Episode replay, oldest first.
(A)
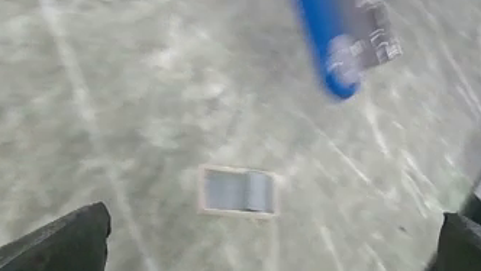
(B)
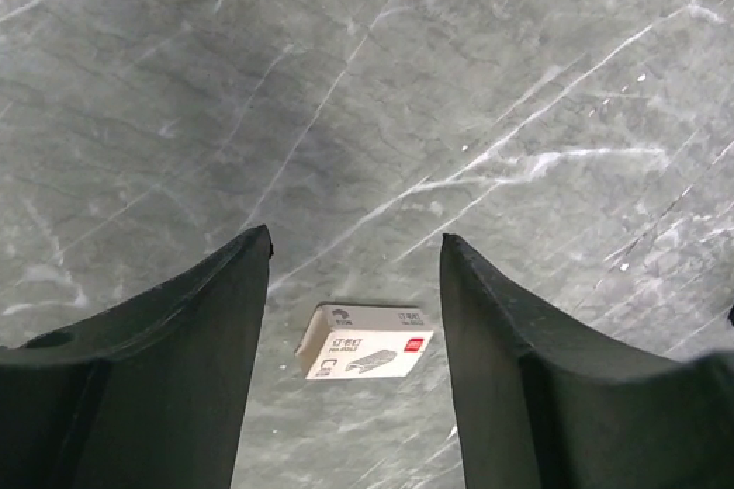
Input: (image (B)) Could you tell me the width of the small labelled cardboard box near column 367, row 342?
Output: 3.5 centimetres
